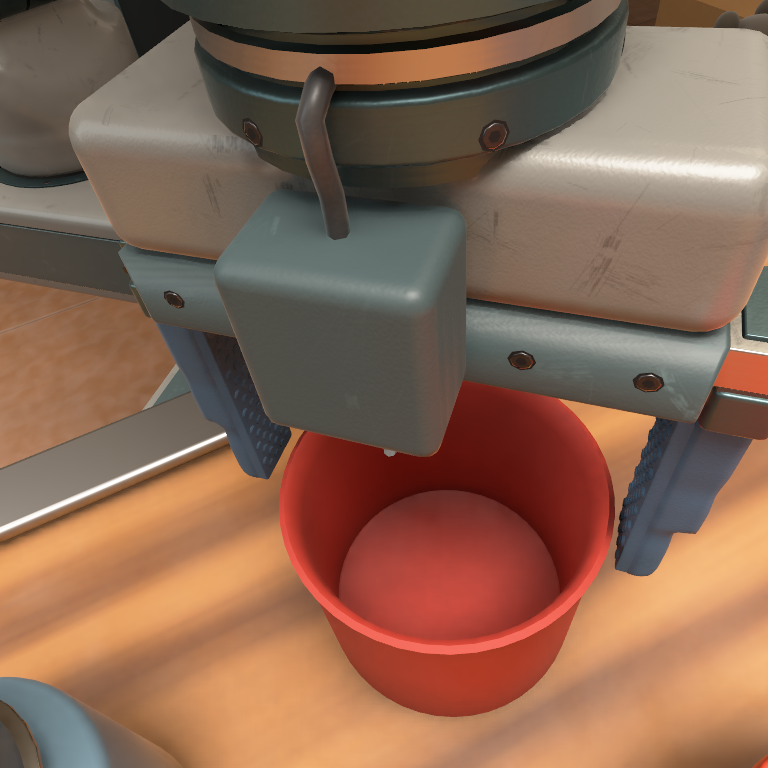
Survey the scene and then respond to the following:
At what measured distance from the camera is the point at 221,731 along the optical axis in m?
0.219

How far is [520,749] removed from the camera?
0.206 m

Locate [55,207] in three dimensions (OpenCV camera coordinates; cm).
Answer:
(-25.3, -13.6, 48.1)

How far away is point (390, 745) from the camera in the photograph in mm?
211

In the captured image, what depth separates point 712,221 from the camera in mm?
78

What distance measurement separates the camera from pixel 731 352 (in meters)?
0.105

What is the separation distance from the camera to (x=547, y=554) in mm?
246

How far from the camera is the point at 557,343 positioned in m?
0.103

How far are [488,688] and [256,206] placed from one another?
0.158 metres

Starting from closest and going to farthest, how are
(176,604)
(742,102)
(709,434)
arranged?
1. (742,102)
2. (709,434)
3. (176,604)

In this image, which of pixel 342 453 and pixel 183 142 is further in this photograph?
pixel 342 453

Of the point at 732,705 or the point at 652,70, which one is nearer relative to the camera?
the point at 652,70

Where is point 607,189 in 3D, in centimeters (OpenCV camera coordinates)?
(2.9, -2.5, 8.0)

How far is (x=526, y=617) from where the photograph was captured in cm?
23.1

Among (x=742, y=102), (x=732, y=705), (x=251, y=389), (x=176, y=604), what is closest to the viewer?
(x=742, y=102)

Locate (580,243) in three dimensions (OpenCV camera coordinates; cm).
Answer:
(2.7, -1.9, 8.6)

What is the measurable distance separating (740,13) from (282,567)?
2.321 meters

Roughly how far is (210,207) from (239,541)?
0.629 ft

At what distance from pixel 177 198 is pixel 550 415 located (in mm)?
138

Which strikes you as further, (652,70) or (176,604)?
(176,604)

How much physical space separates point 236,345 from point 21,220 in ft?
1.381

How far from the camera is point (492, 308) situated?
0.102 m

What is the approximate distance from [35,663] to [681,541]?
0.257 meters
